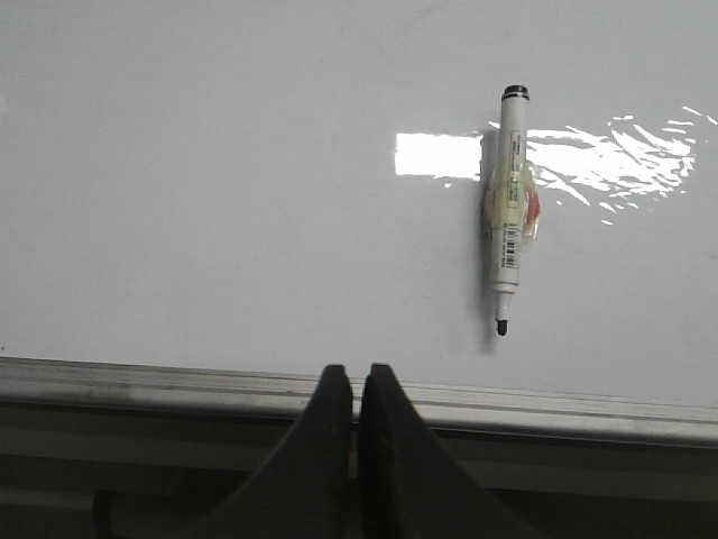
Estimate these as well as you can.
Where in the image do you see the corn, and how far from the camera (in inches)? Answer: not in frame
